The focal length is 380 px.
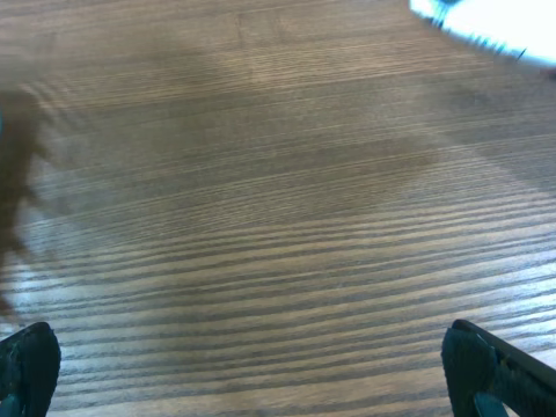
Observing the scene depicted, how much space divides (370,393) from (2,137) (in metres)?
0.30

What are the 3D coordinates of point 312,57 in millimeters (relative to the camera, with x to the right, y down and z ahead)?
(28, -129, 323)

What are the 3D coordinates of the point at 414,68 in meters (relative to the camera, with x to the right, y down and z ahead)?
(0.114, -0.117, 0.323)

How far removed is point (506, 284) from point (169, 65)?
291mm

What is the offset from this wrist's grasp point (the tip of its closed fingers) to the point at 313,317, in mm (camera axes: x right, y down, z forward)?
(27, 28, 118)

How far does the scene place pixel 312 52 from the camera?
326 mm

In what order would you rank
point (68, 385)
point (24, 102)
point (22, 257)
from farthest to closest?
point (24, 102) → point (22, 257) → point (68, 385)

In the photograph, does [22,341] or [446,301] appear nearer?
[22,341]

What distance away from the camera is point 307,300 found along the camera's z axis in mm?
218

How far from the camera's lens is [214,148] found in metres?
0.27

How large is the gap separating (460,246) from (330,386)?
120 millimetres

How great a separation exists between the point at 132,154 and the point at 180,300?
11.4 cm

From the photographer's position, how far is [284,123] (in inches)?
11.20

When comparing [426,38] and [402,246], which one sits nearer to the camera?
[402,246]

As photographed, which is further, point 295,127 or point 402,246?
point 295,127

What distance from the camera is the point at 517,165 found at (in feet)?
0.91

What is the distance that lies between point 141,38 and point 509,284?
337 millimetres

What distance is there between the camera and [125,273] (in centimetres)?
21.8

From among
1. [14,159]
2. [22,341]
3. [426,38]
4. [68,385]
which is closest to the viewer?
[22,341]

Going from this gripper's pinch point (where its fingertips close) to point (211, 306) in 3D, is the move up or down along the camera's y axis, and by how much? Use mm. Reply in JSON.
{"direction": "down", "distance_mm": 22}

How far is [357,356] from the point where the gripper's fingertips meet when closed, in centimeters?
12.9

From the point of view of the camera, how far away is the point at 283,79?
30.8 cm

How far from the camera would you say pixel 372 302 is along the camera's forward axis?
0.22m

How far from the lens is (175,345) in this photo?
0.20 meters

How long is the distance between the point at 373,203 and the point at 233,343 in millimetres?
127

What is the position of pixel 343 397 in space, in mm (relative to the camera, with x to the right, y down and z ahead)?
(33, 97, 194)

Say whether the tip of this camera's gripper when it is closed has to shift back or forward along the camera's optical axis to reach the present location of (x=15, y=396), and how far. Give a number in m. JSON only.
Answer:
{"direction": "back", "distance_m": 0.017}
